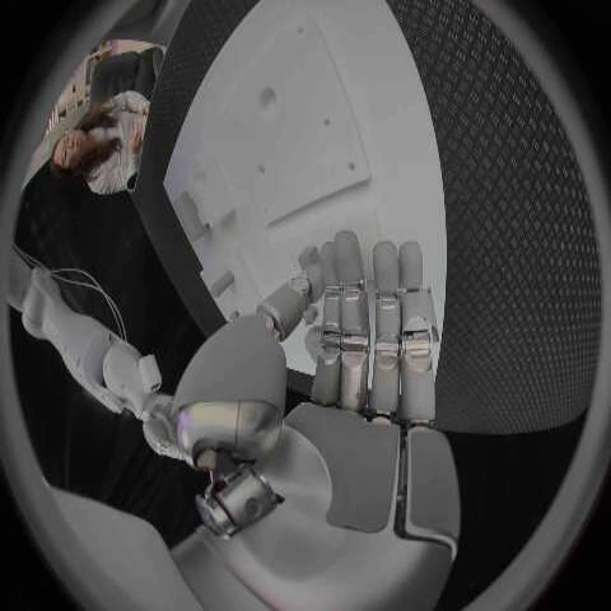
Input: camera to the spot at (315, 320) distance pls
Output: Roughly 21.7 cm from the viewpoint.
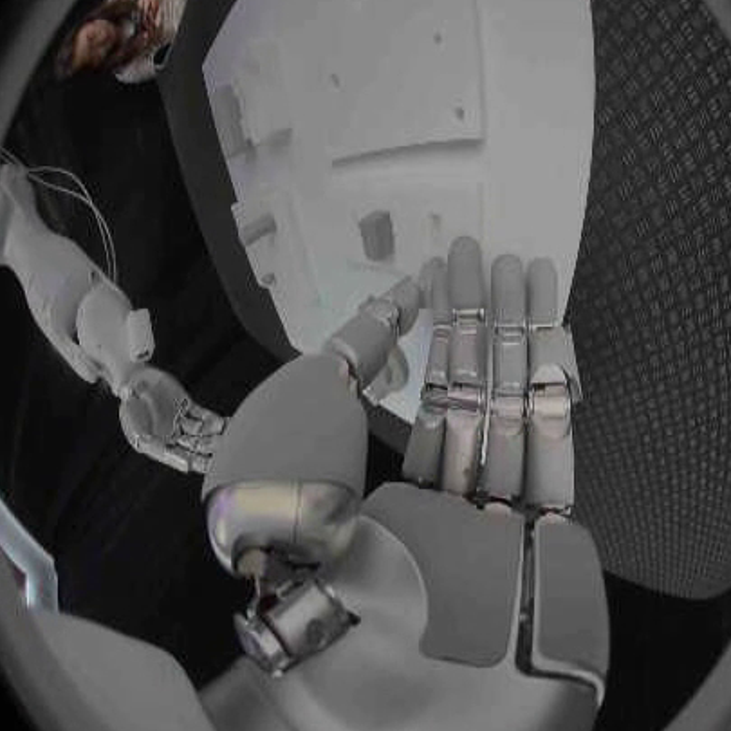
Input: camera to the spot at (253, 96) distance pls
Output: Roughly 14.5 cm from the viewpoint.
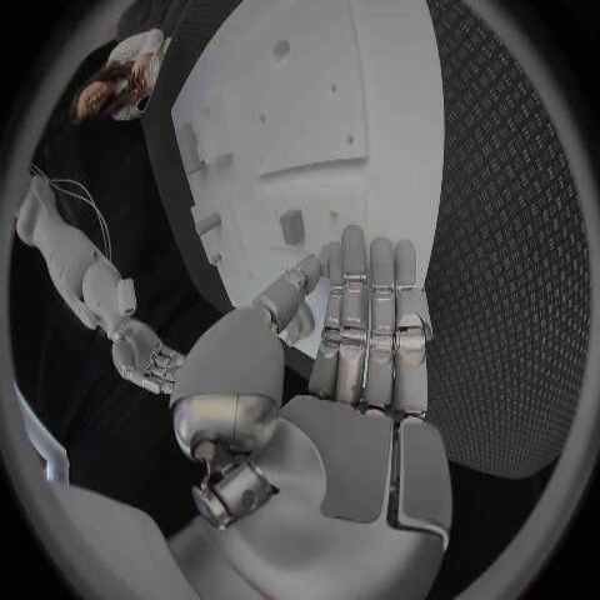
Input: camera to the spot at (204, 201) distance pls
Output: Roughly 24.0 cm from the viewpoint.
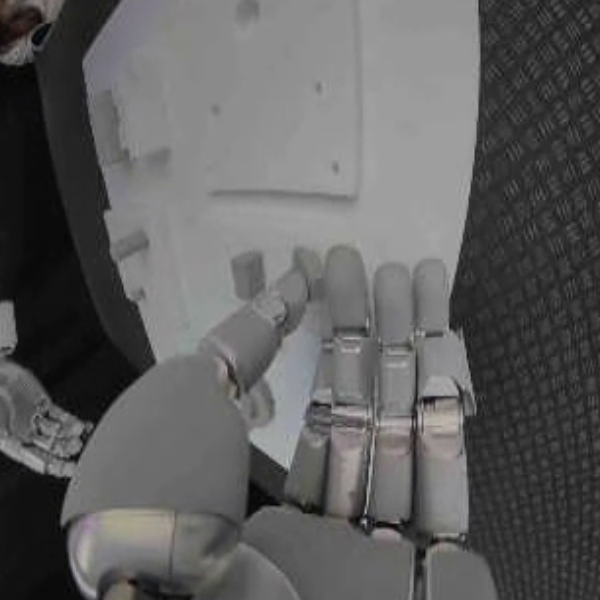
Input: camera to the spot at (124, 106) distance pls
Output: Roughly 18.0 cm from the viewpoint.
